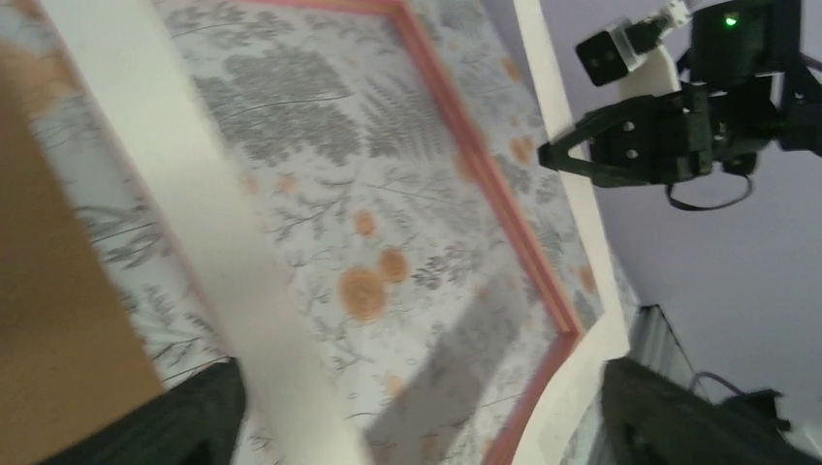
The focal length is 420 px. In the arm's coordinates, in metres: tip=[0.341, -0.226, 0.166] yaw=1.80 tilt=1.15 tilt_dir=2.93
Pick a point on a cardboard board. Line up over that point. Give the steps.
Cardboard board: at (78, 377)
Spot straight below the gripper: (190, 431)
Gap right in the picture ~ -0.050 m
Gap up in the picture ~ 0.017 m
Picture right, in the arm's axes = (cos(yaw), sin(yaw)) = (cos(1.80), sin(1.80)) = (-0.227, 0.974)
Picture up, in the arm's axes = (-sin(yaw), cos(yaw)) = (-0.974, -0.227)
Move = gap right * picture right + gap up * picture up = -0.050 * (-0.227, 0.974) + 0.017 * (-0.974, -0.227) = (-0.005, -0.053) m
New position = tip + move = (0.341, -0.226) + (-0.005, -0.053) = (0.336, -0.279) m
Distance to move = sqrt((-0.005)**2 + (-0.053)**2) = 0.053 m
Lined up before the move (within 0.02 m)? 0.053 >= 0.02, so no
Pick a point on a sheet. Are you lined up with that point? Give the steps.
Sheet: at (426, 315)
Spot straight below the gripper: (190, 431)
Gap right in the picture ~ 0.155 m
Gap up in the picture ~ 0.093 m
Picture right, in the arm's axes = (cos(yaw), sin(yaw)) = (cos(1.80), sin(1.80)) = (-0.227, 0.974)
Picture up, in the arm's axes = (-sin(yaw), cos(yaw)) = (-0.974, -0.227)
Move = gap right * picture right + gap up * picture up = 0.155 * (-0.227, 0.974) + 0.093 * (-0.974, -0.227) = (-0.126, 0.130) m
New position = tip + move = (0.341, -0.226) + (-0.126, 0.130) = (0.215, -0.096) m
Distance to move = sqrt((-0.126)**2 + 0.130**2) = 0.181 m
Lined up (within 0.02 m)? 0.181 >= 0.02, so no
